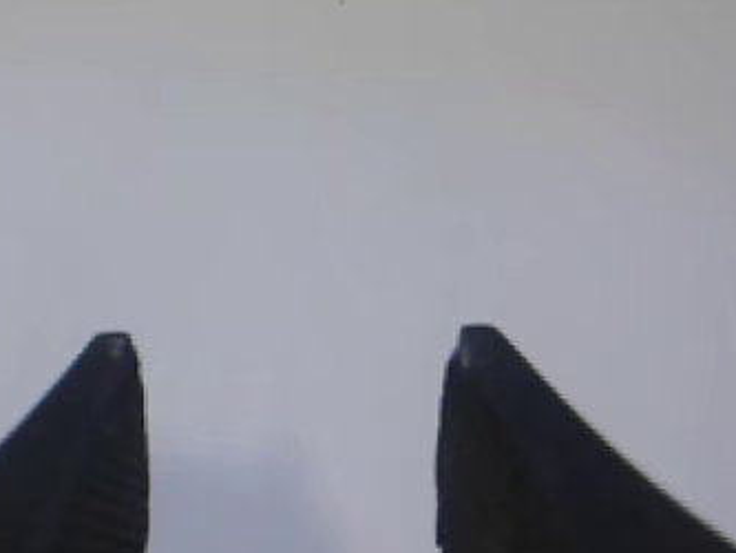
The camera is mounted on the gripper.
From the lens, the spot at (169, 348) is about 43 cm away.
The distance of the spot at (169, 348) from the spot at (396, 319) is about 9 cm.
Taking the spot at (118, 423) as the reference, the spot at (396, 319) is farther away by 34 cm.
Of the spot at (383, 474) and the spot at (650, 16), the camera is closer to the spot at (383, 474).
